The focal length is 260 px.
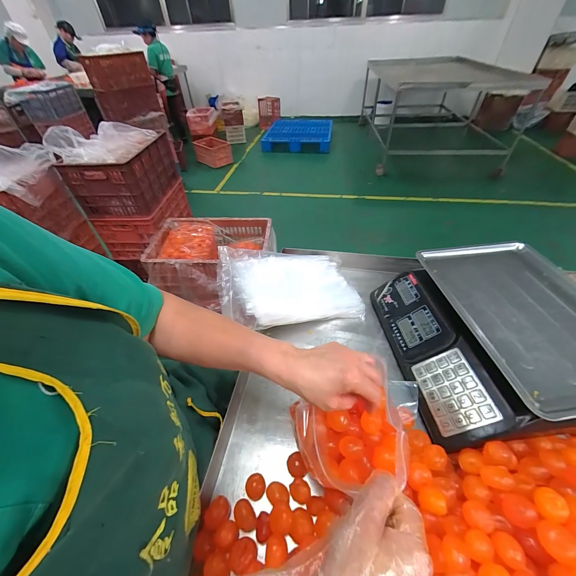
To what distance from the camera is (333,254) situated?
680 millimetres

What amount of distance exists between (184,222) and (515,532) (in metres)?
1.236

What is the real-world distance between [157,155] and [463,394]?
1452 millimetres

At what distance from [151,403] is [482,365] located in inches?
17.66

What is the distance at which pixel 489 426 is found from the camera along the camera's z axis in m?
0.362

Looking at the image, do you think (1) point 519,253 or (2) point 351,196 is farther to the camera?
(2) point 351,196

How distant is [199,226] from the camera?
3.676ft

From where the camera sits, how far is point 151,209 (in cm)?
115.8

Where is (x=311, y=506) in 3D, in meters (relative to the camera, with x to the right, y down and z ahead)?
(0.031, 0.296, 0.352)

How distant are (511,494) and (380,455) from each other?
6.86 inches

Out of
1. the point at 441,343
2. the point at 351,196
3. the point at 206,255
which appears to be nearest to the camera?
the point at 441,343

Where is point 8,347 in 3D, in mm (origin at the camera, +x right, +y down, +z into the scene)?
(-172, 37, 160)

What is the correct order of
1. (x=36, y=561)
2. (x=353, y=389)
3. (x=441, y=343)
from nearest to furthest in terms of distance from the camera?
(x=36, y=561), (x=353, y=389), (x=441, y=343)

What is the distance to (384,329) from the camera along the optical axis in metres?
0.542

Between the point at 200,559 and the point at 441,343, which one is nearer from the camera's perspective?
the point at 200,559

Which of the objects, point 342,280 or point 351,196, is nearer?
point 342,280

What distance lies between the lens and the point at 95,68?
1.970 metres

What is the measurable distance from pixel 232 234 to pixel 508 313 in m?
1.016

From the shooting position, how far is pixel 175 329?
33.3cm

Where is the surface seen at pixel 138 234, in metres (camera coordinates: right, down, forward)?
(-0.692, -0.247, 1.203)

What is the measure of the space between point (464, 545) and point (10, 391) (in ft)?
1.457

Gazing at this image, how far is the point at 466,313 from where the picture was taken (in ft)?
1.422

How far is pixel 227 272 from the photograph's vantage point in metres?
0.511
